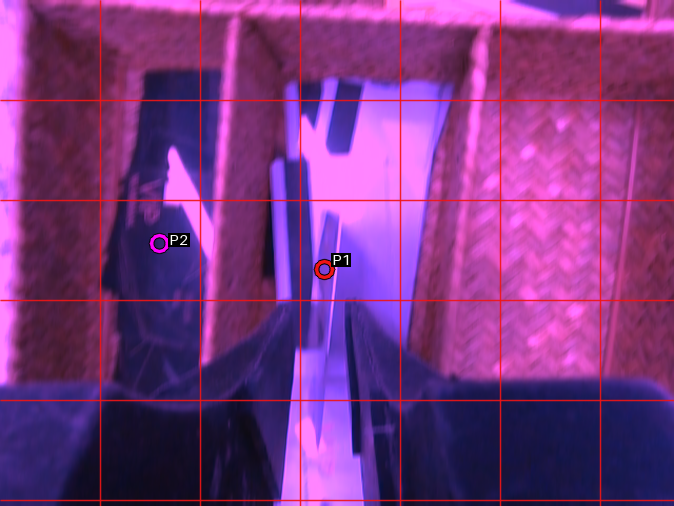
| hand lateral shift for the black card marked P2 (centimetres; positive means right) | -8.4 |
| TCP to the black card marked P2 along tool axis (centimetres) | 5.6 |
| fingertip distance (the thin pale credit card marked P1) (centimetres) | 4.7 |
